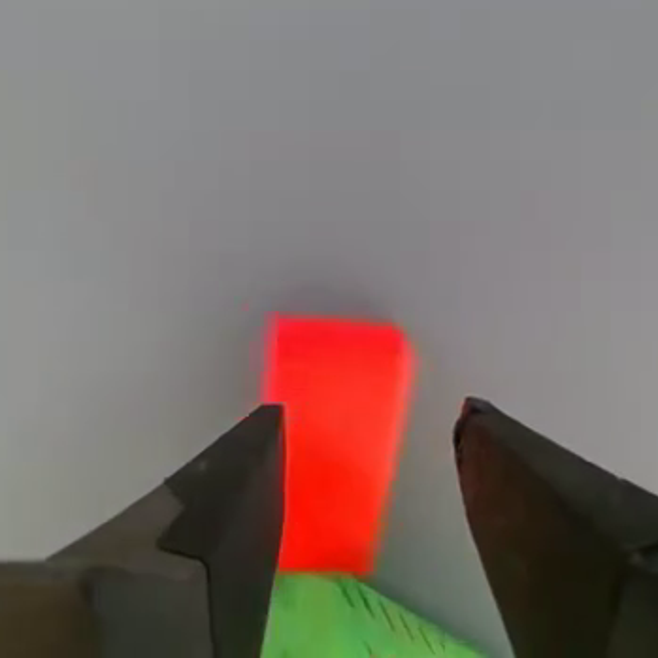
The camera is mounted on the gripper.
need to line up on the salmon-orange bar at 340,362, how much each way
0.2 inches to the left and 0.0 inches up.
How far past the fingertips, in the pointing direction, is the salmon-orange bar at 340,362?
1.1 inches ahead.
